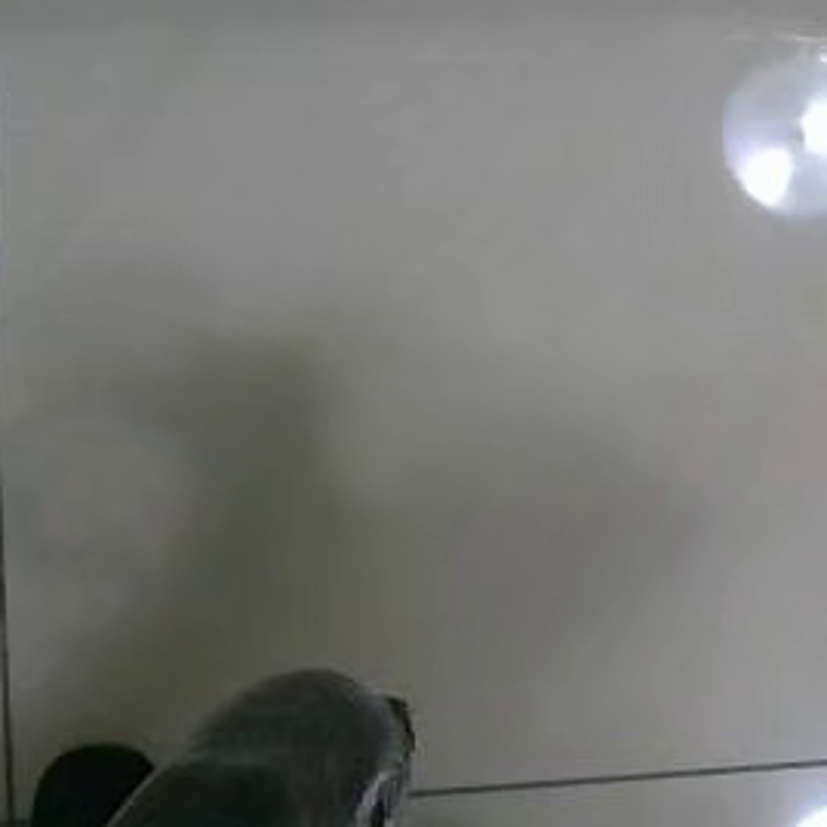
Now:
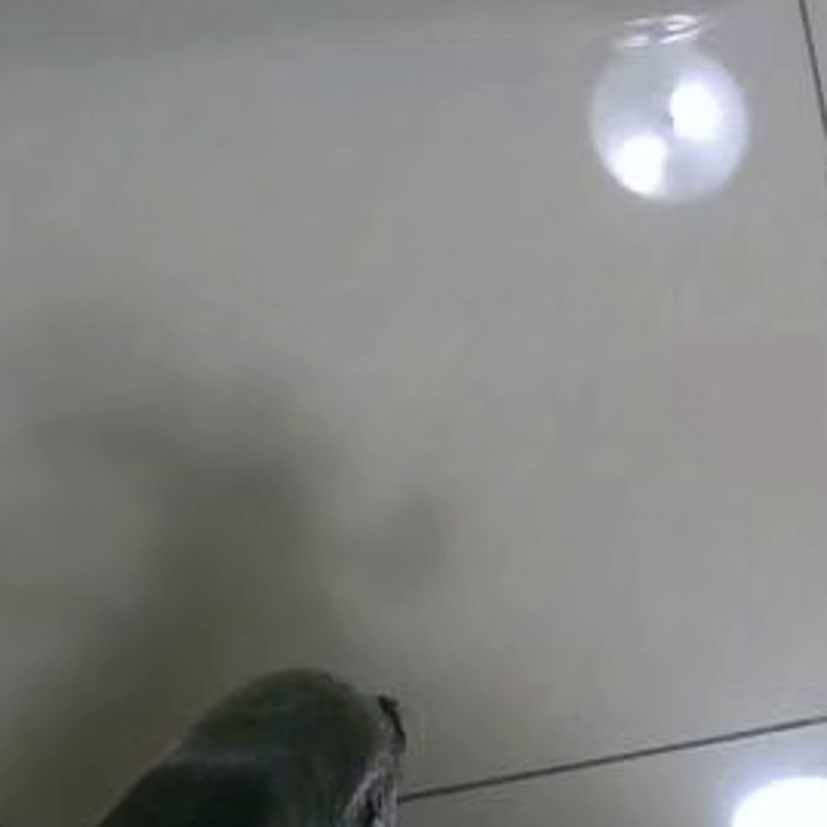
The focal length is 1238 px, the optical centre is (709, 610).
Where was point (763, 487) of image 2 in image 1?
out of view
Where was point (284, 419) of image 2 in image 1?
[470, 396]
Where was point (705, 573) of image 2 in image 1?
out of view
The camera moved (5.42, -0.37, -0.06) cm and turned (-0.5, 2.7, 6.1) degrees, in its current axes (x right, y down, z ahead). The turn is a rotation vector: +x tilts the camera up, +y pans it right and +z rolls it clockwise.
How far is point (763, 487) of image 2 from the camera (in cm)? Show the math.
In image 1: out of view, so can't triangulate
Depth ≈ 68.0 cm
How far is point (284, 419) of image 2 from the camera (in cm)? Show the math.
In image 1: (470, 396)
Lens distortion: small
Without the rotation = (470, 396) rotated by (0.5, -2.7, -6.1) degrees = (386, 413)
Disparity in x = 386 - 284 = 102 px
Pixels from centre = 386 - 709 = -323 px
Depth = (focal length * move right - pixels from centre * move ahead) / disparity = (1238 * 5.42 - (-323) * (-0.06)) / 102 = (6709.96 - 19.38) / 102 = 6690.58 / 102 = 65.6 cm
